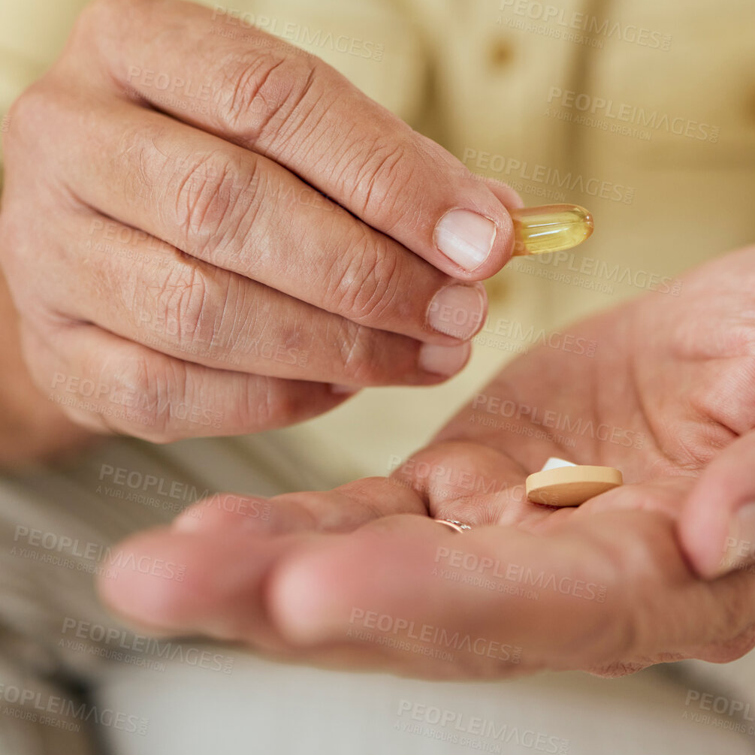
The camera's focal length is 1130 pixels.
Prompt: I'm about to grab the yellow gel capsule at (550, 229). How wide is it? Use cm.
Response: It's about 0.9 centimeters across.

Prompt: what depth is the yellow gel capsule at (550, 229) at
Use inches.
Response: 8.5 inches, roughly.

